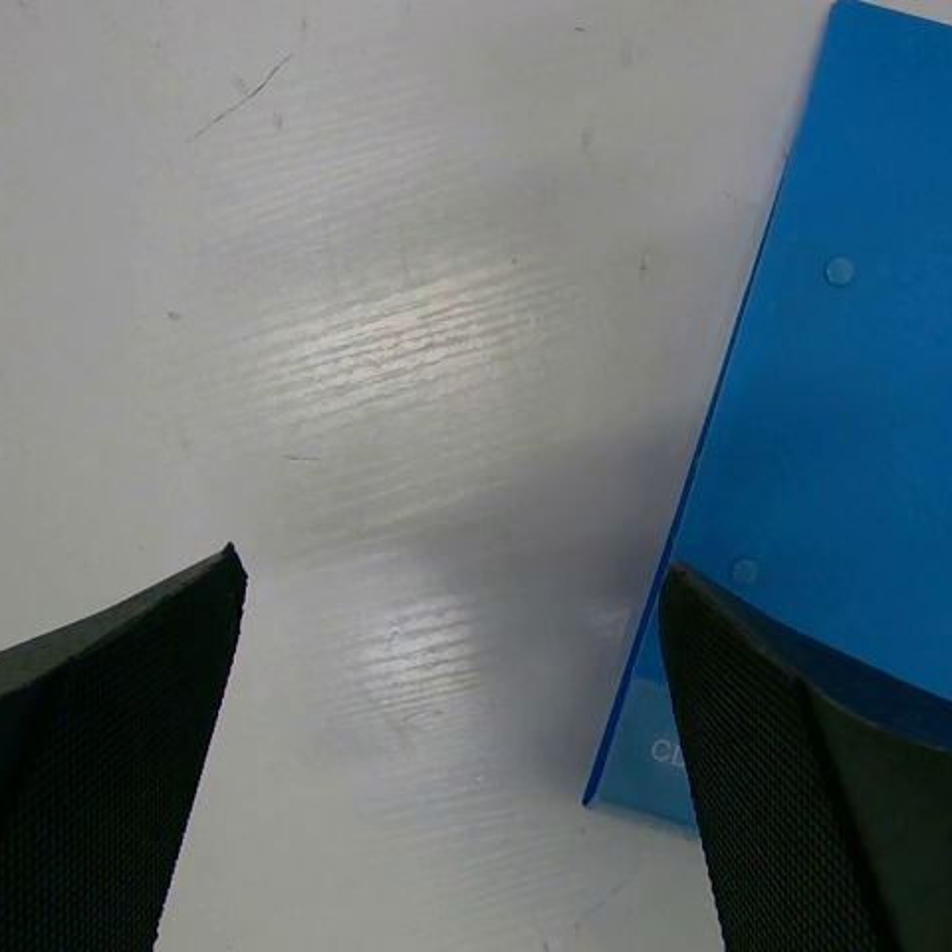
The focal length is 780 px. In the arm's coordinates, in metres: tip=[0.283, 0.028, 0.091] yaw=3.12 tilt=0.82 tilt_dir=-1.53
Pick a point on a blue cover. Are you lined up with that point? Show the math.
Blue cover: at (901, 486)
Spot straight below the gripper: (479, 521)
Gap right in the picture ≈ 0.121 m
Gap up in the picture ≈ 0.014 m
Picture right, in the arm's axes = (cos(yaw), sin(yaw)) = (cos(3.12), sin(3.12)) = (-1.000, 0.022)
Picture up, in the arm's axes = (-sin(yaw), cos(yaw)) = (-0.022, -1.000)
Move = gap right × picture right + gap up × picture up = 0.121 × (-1.000, 0.022) + 0.014 × (-0.022, -1.000) = (-0.121, -0.011) m
Goal = tip + move = (0.283, 0.028) + (-0.121, -0.011) = (0.162, 0.017) m
Distance to move = √((-0.121)² + (-0.011)²) = 0.121 m
Lined up (within 0.02 m)? 0.121 ≥ 0.02, so no
